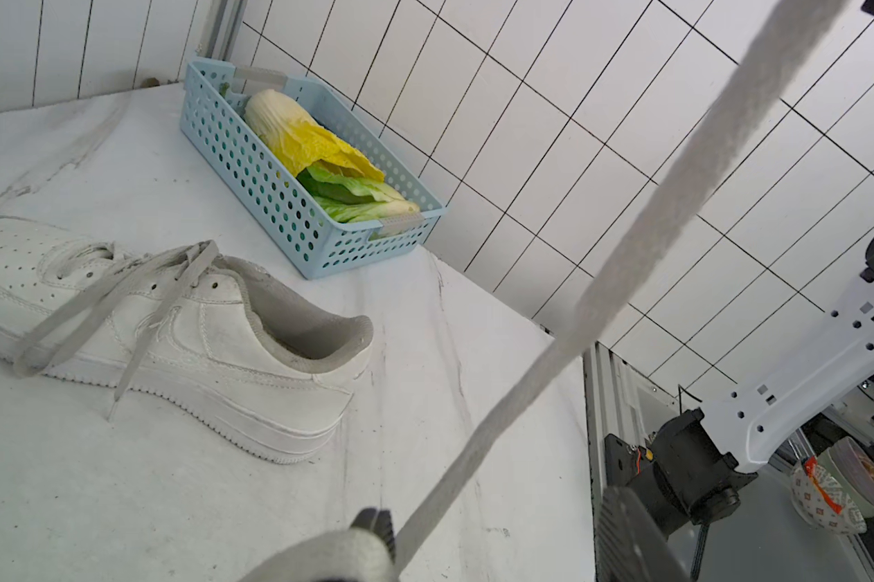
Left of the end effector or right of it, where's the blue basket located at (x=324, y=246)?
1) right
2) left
2
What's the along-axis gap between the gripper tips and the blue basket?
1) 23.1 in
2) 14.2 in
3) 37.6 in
2
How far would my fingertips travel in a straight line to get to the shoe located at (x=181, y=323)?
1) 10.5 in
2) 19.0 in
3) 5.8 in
1
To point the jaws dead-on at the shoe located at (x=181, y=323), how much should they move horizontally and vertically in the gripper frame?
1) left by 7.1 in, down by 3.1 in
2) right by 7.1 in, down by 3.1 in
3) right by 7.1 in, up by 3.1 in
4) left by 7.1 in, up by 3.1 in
1
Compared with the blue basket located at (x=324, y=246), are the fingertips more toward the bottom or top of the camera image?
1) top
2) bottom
2
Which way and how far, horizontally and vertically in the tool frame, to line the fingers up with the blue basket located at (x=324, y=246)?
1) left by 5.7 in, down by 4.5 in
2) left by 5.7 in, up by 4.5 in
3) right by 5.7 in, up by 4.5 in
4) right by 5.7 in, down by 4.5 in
1
